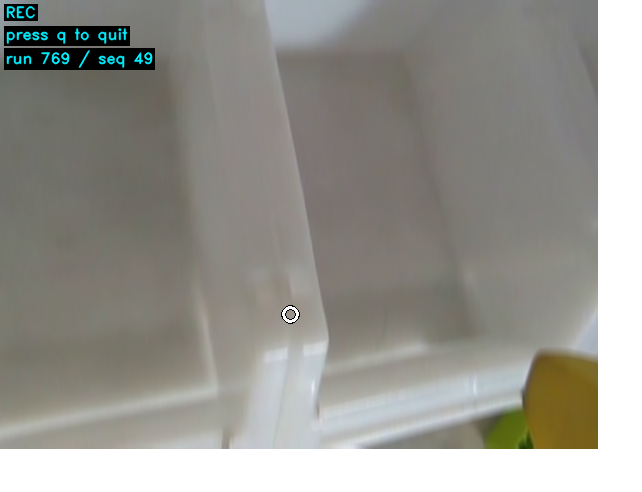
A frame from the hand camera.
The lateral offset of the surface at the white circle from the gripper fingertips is 1 cm to the right.
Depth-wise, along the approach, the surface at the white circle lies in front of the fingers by 5 cm.
